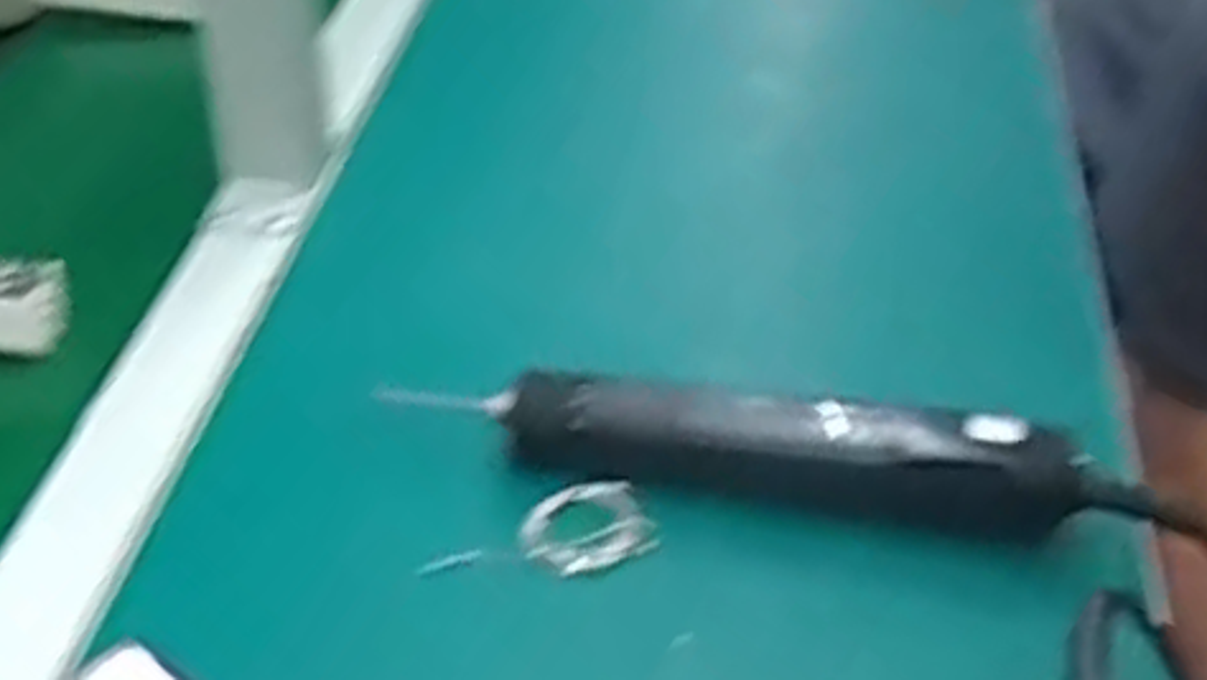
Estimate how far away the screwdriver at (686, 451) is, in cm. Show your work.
Edge pixels: (375, 397), (1086, 500)
Real span parallel to the image plane: about 25.5 cm
Span in the image = sqrt((1086 - 375)^2 + (500 - 397)^2) = 718 px
Focal length: about 1540 px
Depth = focal length * real span / span in the image = 1540 * 25.5 / 718 = 54.7 cm
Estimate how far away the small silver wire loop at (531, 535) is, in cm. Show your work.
Edge pixels: (421, 575), (624, 481)
Real span parallel to the image plane: about 7.7 cm
Span in the image = sqrt((624 - 421)^2 + (575 - 481)^2) = 224 px
Depth = focal length * real span / span in the image = 1540 * 7.7 / 224 = 52.9 cm
